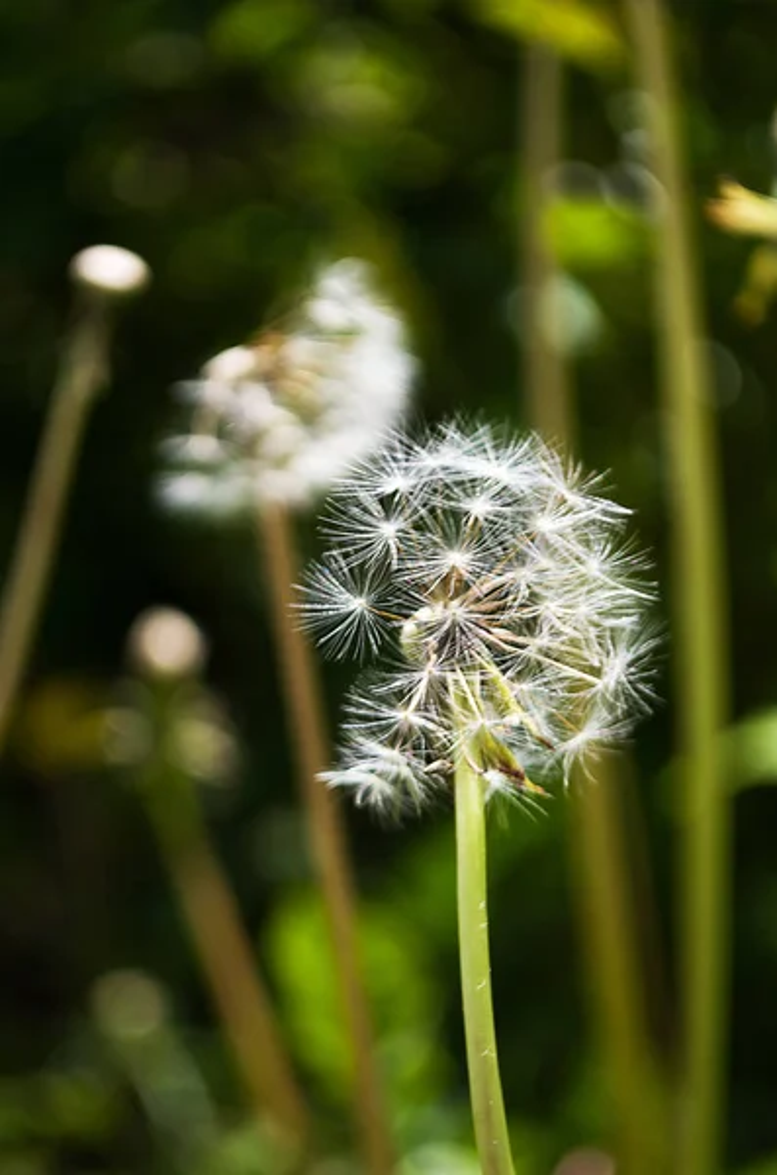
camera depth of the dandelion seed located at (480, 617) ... 284 millimeters
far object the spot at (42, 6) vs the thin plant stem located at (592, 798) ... the spot at (42, 6)
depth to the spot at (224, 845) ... 556 millimeters
